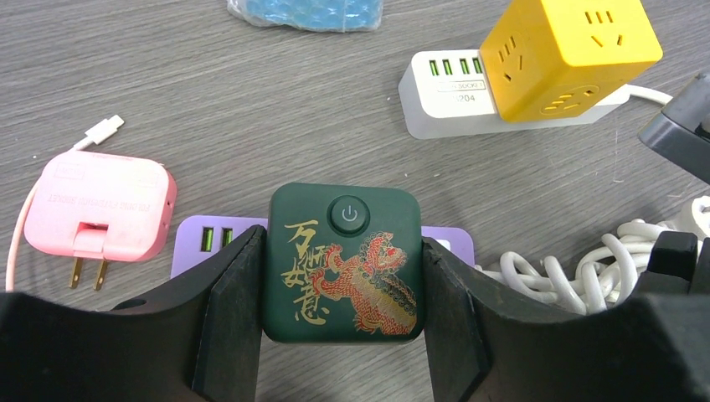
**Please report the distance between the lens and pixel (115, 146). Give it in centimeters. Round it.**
22 cm

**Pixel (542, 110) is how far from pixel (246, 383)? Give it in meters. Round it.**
0.21 m

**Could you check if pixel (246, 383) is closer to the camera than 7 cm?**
No

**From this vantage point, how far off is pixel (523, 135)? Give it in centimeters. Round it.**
27 cm

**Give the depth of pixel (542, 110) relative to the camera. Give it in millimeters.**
217 mm

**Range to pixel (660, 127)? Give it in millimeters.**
101 mm

